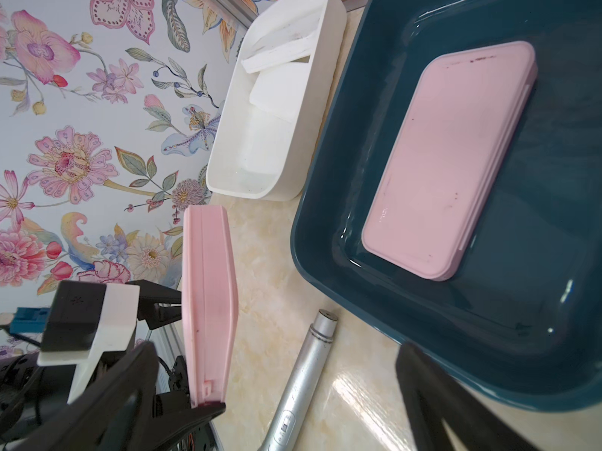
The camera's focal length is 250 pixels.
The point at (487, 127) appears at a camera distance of 22cm.
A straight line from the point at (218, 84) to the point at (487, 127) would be 60cm long.
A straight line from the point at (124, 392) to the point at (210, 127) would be 67cm long.
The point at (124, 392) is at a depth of 7cm.
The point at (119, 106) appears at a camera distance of 51cm.
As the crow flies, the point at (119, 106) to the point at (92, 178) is 16cm.
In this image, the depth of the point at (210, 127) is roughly 64cm.
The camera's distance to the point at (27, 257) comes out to 49cm.
